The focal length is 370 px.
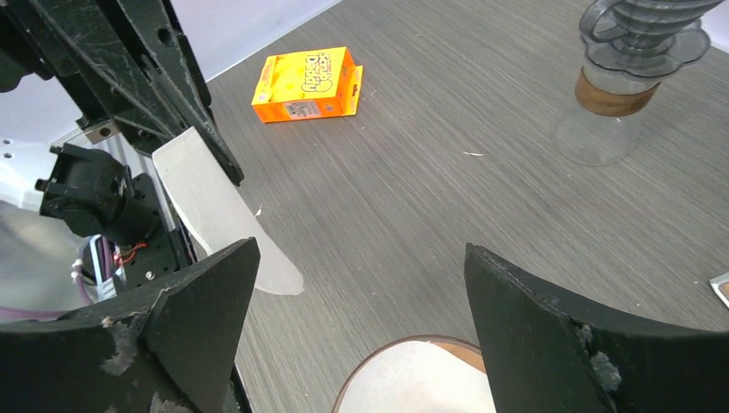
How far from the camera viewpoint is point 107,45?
177mm

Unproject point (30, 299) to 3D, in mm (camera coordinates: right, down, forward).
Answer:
(-478, 131, 523)

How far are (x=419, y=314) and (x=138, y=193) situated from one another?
0.449 meters

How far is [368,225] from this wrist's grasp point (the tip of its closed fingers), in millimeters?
309

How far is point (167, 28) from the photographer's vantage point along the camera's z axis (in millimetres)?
193

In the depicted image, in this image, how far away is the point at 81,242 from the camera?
1.817 feet

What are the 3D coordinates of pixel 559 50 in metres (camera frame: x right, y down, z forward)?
(0.272, -0.222, 0.521)

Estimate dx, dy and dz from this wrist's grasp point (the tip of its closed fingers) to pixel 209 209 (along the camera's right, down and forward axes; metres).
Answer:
(-0.070, -0.016, 0.022)

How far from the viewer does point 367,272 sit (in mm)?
430

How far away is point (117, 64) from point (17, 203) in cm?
33.1

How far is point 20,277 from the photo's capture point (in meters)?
0.548

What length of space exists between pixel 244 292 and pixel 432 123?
424 millimetres

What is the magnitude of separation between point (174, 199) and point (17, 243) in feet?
2.083

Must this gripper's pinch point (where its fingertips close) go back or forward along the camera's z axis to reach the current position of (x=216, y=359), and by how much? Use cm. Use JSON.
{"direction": "back", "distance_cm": 3.9}

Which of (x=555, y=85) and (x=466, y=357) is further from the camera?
(x=555, y=85)

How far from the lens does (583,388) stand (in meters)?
0.069

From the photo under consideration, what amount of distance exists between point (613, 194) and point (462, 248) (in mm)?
176

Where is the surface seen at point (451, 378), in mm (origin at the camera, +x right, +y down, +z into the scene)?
(45, 90, 196)

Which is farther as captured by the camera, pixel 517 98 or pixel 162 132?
pixel 517 98

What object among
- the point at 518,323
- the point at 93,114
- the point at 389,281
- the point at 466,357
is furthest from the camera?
the point at 389,281

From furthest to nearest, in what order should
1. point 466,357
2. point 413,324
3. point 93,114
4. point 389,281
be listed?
1. point 389,281
2. point 413,324
3. point 93,114
4. point 466,357

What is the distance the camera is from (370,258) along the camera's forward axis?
43.7cm

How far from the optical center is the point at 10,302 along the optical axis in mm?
529

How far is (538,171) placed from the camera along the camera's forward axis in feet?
1.448

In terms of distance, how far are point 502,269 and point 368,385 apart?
13.0 cm

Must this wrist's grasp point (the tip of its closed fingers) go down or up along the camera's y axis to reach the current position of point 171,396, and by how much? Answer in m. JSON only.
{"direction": "down", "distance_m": 0.027}

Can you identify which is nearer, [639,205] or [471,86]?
[639,205]
